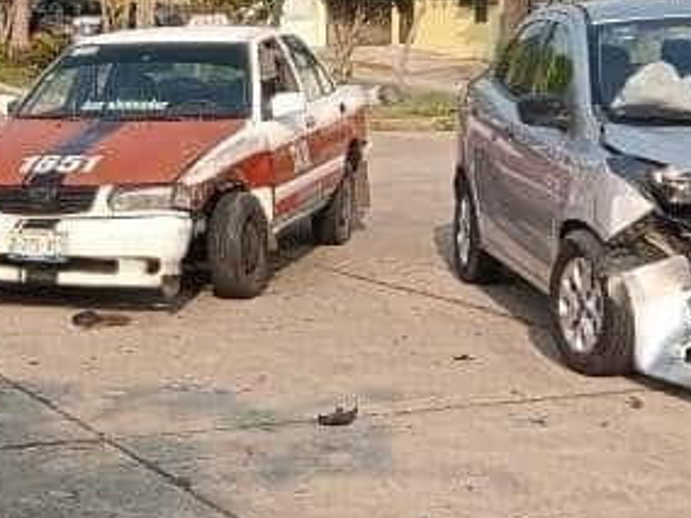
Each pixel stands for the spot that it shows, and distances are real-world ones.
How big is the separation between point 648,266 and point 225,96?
4018mm

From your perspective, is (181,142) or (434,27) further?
(434,27)

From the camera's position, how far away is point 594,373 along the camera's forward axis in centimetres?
815

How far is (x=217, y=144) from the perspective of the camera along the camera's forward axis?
10.2m

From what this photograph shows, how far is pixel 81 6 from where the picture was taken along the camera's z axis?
42.3 metres

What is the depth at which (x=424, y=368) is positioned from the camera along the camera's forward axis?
8483mm

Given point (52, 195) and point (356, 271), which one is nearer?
point (52, 195)

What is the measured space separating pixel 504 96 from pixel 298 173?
161cm

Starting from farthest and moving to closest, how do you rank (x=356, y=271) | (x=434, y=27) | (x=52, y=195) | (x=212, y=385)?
(x=434, y=27)
(x=356, y=271)
(x=52, y=195)
(x=212, y=385)

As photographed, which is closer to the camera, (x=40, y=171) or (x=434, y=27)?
(x=40, y=171)

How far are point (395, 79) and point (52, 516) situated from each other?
27658mm

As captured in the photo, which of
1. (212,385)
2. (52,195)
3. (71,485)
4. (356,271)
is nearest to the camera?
(71,485)

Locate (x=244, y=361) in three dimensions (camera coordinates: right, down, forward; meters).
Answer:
(-0.47, 0.47, 8.68)

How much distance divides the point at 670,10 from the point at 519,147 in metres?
1.03

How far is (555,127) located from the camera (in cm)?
880

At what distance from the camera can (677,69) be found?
8810 mm

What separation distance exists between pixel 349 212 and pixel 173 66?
6.60 feet

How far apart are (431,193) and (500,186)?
604cm

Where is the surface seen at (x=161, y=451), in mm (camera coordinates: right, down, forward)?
(-684, 714, 6954)

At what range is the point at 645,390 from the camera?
26.0 ft

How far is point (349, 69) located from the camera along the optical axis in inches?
1263

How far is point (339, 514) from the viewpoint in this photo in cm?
611

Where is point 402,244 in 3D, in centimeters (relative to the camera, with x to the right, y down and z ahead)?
(39, -10, 1273)
